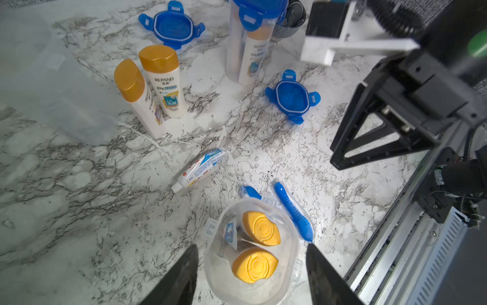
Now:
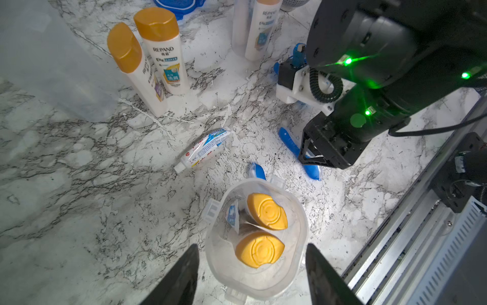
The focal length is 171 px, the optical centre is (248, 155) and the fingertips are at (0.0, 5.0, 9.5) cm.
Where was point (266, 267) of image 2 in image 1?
[261, 282]
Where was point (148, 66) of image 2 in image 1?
[149, 94]
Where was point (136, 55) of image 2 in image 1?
[139, 87]
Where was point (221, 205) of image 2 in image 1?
[219, 224]
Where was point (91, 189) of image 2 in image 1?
[88, 211]
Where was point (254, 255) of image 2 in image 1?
[250, 271]
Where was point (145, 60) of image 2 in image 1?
[147, 89]
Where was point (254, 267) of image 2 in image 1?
[249, 283]
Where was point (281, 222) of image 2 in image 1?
[274, 238]
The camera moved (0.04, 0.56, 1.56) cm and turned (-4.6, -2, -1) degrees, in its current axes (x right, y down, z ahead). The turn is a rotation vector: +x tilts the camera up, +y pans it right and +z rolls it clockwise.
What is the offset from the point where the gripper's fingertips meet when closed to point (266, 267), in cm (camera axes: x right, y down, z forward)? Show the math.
Match in image 1: (261, 282)
Lens distortion: small
Without the rotation = (261, 282) rotated by (4.6, 2, 1) degrees = (264, 262)
Shift in y = 262 - 267 = -5 px, too small to triangulate
Estimated depth: about 14.3 cm
Right of the camera: about 1.5 cm
Down from the camera: about 8.8 cm
Offset = (right, down, depth) - fingertips = (1.5, 8.8, 14.3) - (0.0, 5.0, 9.5) = (1.5, 3.8, 4.8) cm
Between the fingers? no
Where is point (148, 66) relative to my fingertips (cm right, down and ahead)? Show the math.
Match in image 1: (149, 94)
Lens distortion: small, but non-square pixels can throw off triangulation
Estimated depth: about 19.7 cm
Right of the camera: about -11.7 cm
Down from the camera: about -9.6 cm
Offset = (right, down, depth) - fingertips = (-11.7, -9.6, 19.7) - (0.0, 5.0, 9.5) = (-11.7, -14.6, 10.2) cm
Between the fingers? no
